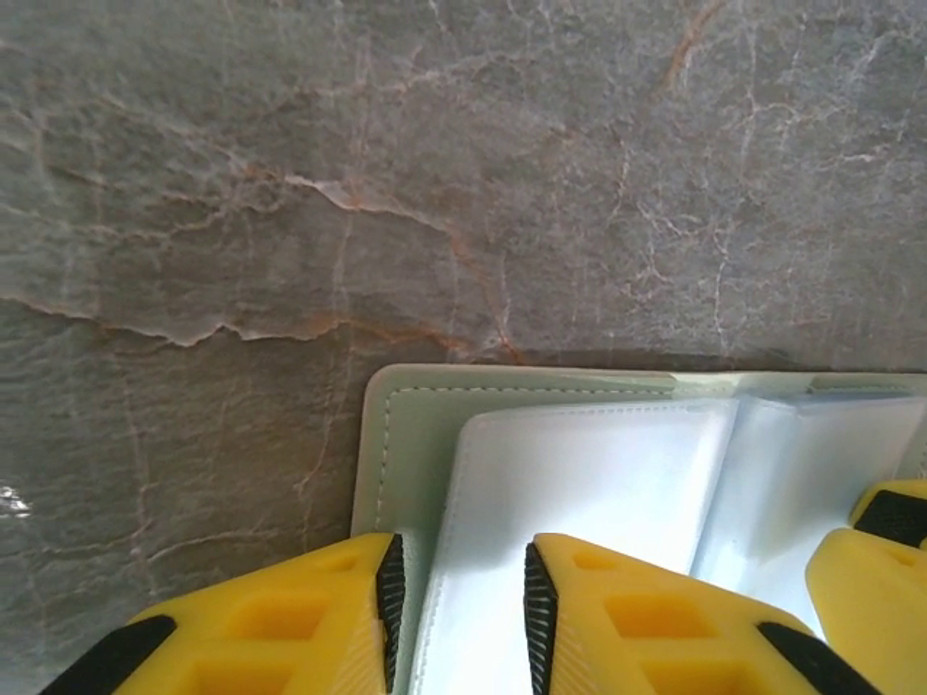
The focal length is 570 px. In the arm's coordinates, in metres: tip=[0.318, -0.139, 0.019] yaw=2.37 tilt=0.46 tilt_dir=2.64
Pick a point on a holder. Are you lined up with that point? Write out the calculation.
Holder: at (420, 420)
Spot straight below the gripper: (452, 543)
Gap right in the image: about -0.003 m
Gap up in the image: about 0.023 m
Image right, in the arm's axes = (cos(yaw), sin(yaw)) = (cos(2.37), sin(2.37)) = (-0.717, 0.697)
Image up, in the arm's axes = (-sin(yaw), cos(yaw)) = (-0.697, -0.717)
Move = gap right * image right + gap up * image up = -0.003 * (-0.717, 0.697) + 0.023 * (-0.697, -0.717) = (-0.014, -0.019) m
Target = tip + move = (0.318, -0.139) + (-0.014, -0.019) = (0.304, -0.158) m
Distance to move = sqrt((-0.014)^2 + (-0.019)^2) = 0.024 m
Lined up (within 0.02 m)? 0.024 >= 0.02, so no
